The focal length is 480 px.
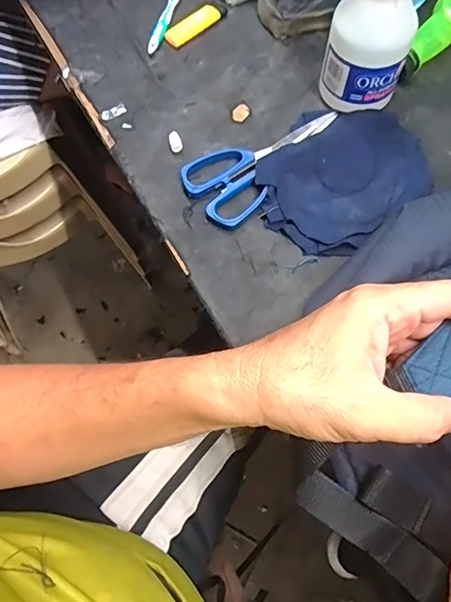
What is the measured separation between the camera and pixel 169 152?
498 millimetres

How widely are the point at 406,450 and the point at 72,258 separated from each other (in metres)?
1.230

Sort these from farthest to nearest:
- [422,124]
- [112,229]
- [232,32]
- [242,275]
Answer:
1. [112,229]
2. [232,32]
3. [422,124]
4. [242,275]

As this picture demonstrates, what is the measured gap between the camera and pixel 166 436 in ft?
0.976

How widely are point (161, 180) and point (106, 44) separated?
0.202m

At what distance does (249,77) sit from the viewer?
0.536 meters

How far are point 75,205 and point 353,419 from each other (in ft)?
2.635

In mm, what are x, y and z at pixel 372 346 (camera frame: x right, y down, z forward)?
(76, 24, 249)

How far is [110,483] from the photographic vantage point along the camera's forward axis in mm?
466

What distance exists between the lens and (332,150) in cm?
48.1

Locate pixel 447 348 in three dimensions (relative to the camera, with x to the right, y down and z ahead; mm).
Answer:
(126, 27, 274)

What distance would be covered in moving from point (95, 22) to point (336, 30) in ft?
0.983

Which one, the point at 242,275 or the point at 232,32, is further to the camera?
the point at 232,32

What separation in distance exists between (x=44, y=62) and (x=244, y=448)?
2.080 feet

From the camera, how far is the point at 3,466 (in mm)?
337

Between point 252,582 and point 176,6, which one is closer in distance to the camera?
point 176,6

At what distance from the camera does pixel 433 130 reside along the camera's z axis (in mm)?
506

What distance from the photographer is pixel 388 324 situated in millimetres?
250

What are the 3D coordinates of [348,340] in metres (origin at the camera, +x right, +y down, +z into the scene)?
(0.063, 0.020, 0.247)

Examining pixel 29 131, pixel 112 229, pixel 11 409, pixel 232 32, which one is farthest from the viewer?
pixel 112 229

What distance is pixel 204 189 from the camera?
18.60 inches

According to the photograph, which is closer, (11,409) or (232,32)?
(11,409)

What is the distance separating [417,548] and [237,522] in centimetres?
92.3
